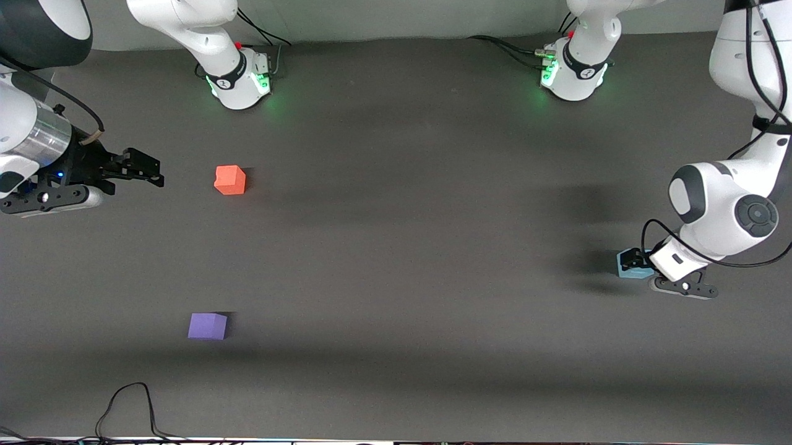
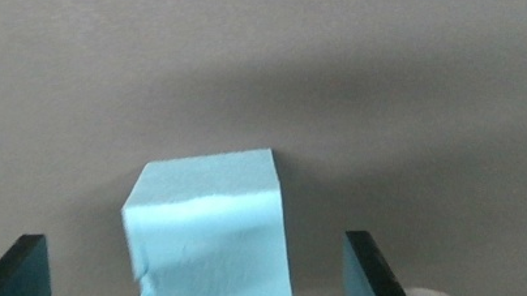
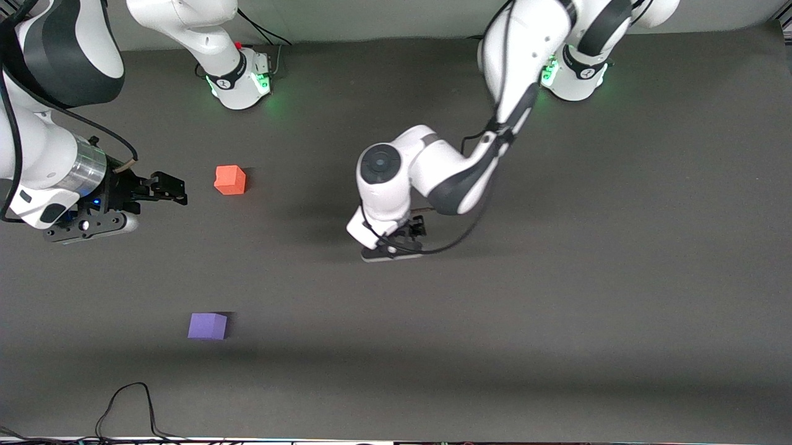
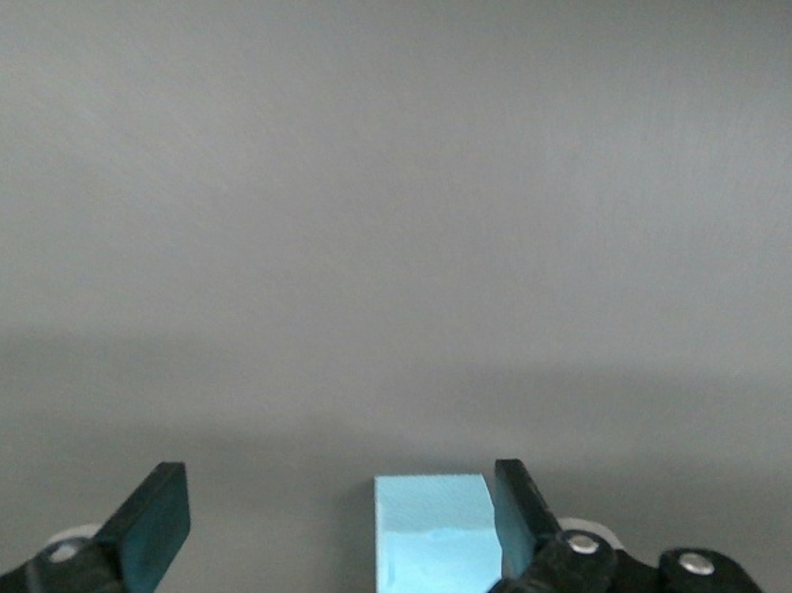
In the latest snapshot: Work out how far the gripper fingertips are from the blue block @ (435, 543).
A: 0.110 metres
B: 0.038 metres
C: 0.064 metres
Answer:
A
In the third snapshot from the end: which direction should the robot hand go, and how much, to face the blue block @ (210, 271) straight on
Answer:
right 0.004 metres; down 0.006 metres
